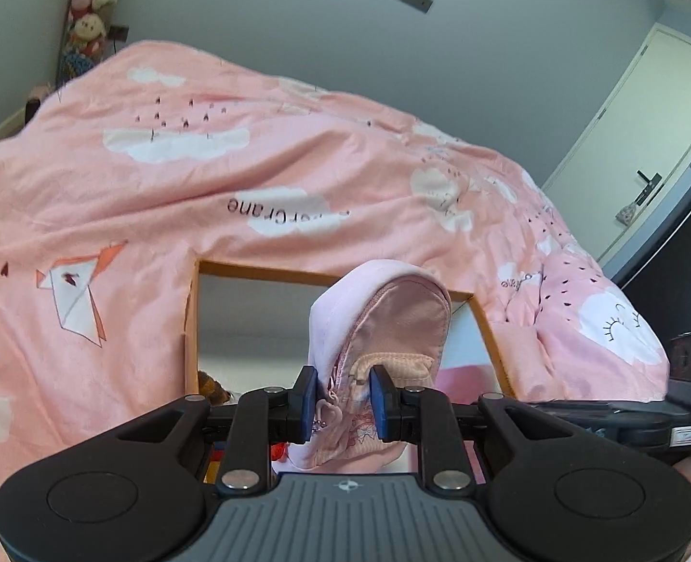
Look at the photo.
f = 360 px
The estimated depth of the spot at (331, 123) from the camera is 55 centimetres.
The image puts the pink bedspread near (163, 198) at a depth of 38 centimetres.
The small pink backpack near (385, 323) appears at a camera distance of 15 centimetres.
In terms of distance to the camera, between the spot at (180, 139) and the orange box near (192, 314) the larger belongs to the spot at (180, 139).
